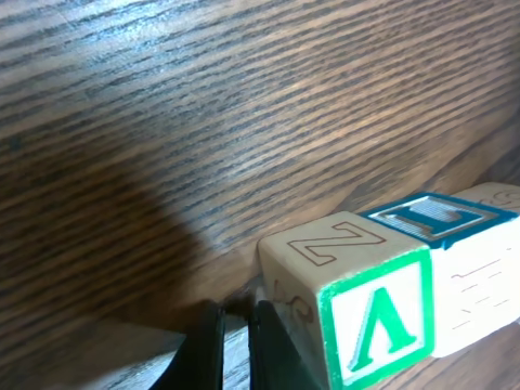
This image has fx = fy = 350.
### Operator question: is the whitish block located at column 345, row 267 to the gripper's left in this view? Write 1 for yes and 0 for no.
0

